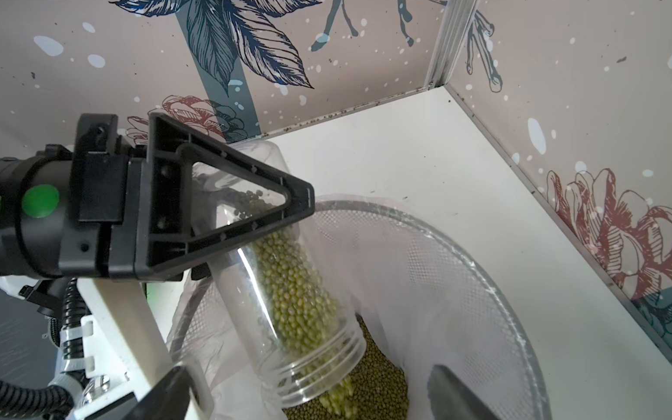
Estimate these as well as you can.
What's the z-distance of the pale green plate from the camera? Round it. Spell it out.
Can't see any pale green plate
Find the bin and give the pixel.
(x=475, y=267)
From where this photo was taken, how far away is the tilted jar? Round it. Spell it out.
Fourteen centimetres
